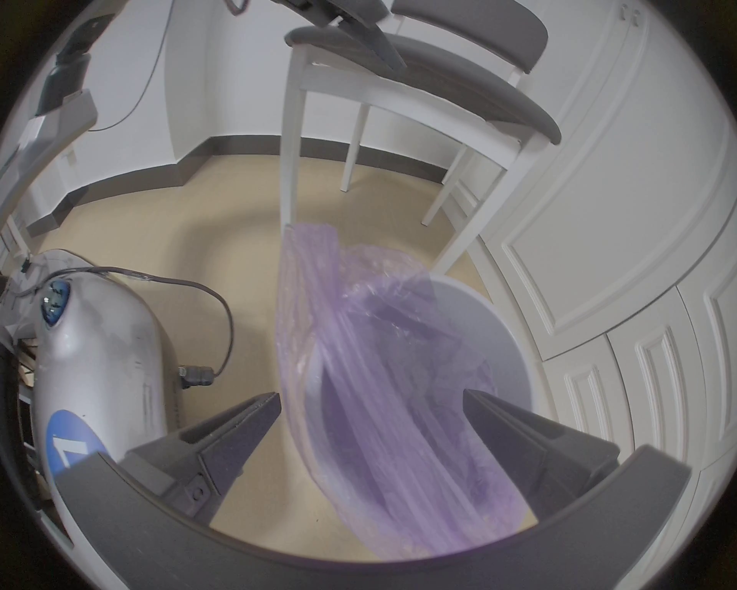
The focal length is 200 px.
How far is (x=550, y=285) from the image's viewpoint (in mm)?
385

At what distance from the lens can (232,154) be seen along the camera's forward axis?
68.4 cm

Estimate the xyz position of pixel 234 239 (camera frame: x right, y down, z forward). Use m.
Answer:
(-0.349, -0.149, 0.448)

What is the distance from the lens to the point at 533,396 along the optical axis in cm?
15.7

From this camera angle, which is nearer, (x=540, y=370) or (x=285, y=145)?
(x=285, y=145)

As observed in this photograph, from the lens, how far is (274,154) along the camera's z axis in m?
0.737

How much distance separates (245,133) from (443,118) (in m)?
0.898

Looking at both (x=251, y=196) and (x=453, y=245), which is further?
(x=251, y=196)

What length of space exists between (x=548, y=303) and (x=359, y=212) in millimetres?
618

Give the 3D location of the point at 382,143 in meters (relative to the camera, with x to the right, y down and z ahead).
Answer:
(0.067, -0.717, 0.795)

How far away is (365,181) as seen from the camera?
792 mm

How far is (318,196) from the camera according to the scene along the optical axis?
63.2 centimetres

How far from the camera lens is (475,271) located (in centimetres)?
64.6

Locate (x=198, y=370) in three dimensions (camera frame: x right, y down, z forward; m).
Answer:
(-0.221, 0.097, 0.200)

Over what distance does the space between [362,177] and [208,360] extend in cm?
87.1

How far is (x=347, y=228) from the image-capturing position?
57.4 cm

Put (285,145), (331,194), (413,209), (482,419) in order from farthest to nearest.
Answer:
(413,209) → (331,194) → (285,145) → (482,419)

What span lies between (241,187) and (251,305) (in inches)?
19.44

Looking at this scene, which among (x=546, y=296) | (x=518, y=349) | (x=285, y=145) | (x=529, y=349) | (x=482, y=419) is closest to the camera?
(x=482, y=419)

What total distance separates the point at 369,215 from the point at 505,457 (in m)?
0.683

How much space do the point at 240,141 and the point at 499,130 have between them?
977 millimetres

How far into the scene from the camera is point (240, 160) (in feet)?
2.211

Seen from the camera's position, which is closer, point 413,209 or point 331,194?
point 331,194
